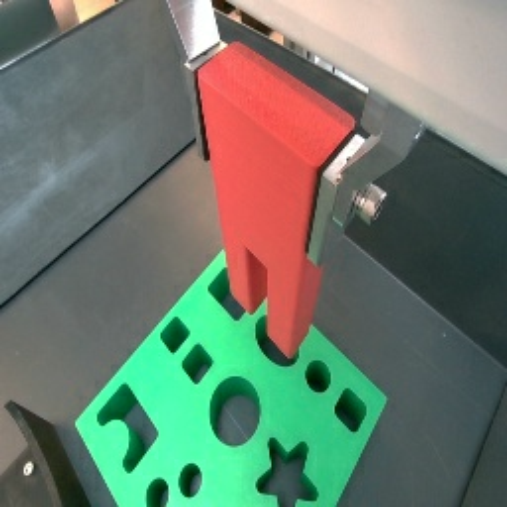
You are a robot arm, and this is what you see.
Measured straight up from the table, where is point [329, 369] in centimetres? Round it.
5
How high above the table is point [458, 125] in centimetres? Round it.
33
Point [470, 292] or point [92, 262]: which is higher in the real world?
point [470, 292]
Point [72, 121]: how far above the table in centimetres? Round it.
9
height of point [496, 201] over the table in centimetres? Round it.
14
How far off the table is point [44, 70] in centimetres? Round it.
14
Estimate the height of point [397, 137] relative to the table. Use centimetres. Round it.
32
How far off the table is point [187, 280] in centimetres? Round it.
0
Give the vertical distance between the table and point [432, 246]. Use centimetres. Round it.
7
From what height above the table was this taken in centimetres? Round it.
37
